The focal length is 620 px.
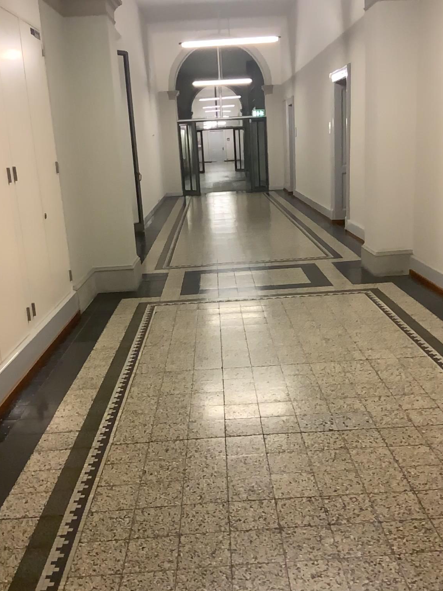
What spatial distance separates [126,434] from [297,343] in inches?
65.4

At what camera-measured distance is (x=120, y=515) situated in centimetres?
262

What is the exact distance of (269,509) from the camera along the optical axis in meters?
2.58

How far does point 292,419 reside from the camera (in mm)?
3388

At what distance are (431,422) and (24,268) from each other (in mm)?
2908

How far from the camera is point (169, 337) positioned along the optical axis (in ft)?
15.6

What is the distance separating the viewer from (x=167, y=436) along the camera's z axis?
3.27 meters

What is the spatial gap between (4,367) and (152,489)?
145cm

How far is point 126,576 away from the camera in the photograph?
7.38ft

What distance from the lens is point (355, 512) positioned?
2521 mm

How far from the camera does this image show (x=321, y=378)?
3.91 m

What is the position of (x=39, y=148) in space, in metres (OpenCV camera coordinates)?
(-1.45, -1.17, 4.93)

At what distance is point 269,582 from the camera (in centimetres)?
217

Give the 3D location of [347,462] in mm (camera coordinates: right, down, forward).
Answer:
(590, 784, 2901)

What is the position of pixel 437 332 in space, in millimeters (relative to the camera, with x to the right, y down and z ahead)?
(1617, 274, 4606)
